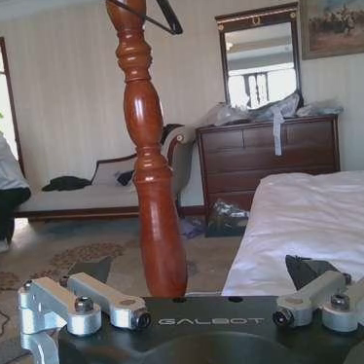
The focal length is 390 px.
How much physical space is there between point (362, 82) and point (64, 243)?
119.61 inches

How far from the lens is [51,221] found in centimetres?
433.3

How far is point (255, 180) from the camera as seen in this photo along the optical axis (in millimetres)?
3332

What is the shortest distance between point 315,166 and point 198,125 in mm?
1092

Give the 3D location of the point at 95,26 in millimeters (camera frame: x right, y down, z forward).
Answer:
(-899, -1632, 3957)

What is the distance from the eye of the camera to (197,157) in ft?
12.761

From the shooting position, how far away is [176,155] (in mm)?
3214

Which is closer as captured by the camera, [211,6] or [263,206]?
[263,206]

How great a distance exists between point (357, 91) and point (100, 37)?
101.81 inches

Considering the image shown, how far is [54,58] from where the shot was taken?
4.126 metres

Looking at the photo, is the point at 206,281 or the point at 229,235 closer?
the point at 206,281

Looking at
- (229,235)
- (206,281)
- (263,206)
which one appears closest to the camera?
(263,206)

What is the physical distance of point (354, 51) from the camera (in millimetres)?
3414

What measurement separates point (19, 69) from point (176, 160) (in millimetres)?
2319

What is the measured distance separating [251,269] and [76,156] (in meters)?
3.723

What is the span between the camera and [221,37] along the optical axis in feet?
11.853

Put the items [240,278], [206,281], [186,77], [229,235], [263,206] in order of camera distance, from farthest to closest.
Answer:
[186,77], [229,235], [206,281], [263,206], [240,278]

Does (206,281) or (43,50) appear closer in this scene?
(206,281)

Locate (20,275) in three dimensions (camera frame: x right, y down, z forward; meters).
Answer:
(-1.135, 0.663, 2.695)

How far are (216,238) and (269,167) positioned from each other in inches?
30.31

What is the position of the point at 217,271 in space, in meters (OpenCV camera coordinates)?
(0.227, 0.568, 2.460)

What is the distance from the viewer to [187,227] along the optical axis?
331.8 cm

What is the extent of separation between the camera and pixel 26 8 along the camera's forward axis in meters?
4.114
